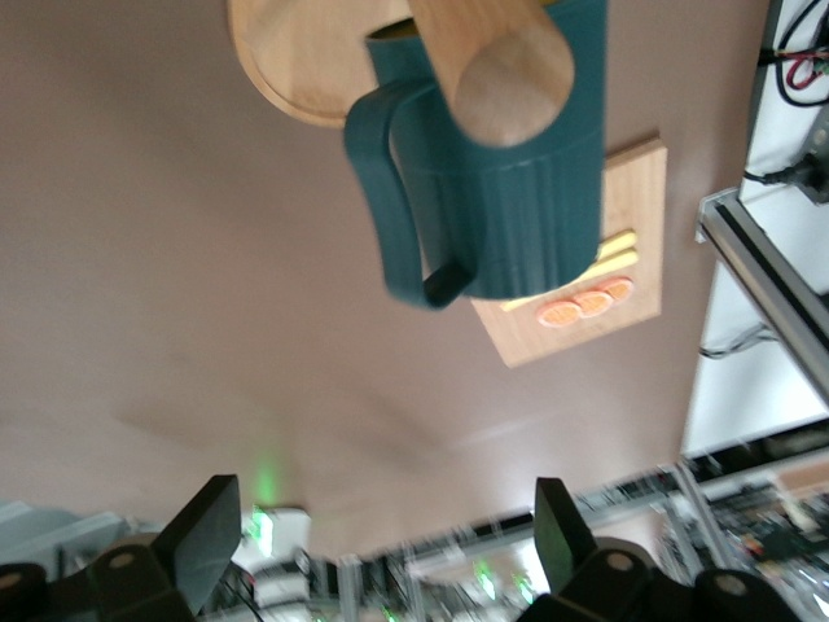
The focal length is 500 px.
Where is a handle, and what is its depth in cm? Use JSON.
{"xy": [499, 55], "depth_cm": 9.8}
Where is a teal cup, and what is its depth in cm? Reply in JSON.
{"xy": [496, 223], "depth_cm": 15.7}
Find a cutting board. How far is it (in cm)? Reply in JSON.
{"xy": [635, 171], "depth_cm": 49.9}
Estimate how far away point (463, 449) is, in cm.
108.0
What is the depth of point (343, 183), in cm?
46.4
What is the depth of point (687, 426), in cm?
127.7
